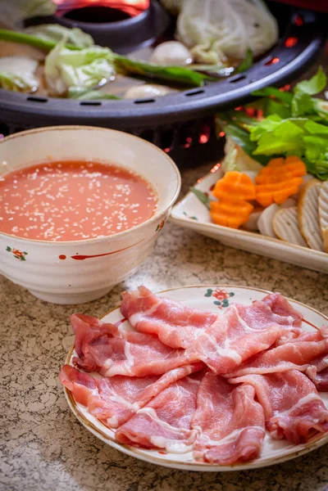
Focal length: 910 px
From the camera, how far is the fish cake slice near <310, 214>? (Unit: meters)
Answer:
0.685
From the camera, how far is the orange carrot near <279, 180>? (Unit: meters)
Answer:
0.702
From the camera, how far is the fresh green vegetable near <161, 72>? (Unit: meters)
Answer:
0.819
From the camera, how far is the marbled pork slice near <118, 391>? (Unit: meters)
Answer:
0.576
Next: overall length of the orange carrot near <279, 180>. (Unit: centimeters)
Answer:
4.6
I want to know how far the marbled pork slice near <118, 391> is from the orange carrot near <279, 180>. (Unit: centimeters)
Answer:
22.4
